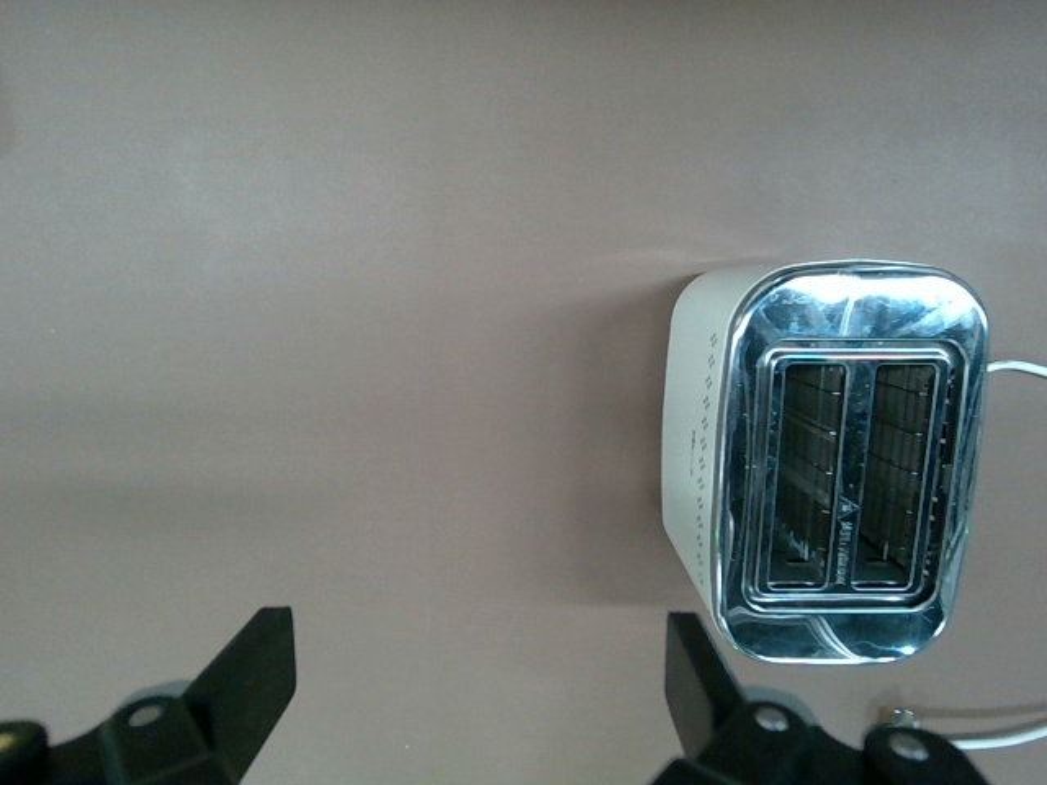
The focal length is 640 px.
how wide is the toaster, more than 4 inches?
Yes
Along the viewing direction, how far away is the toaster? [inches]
14.6 inches
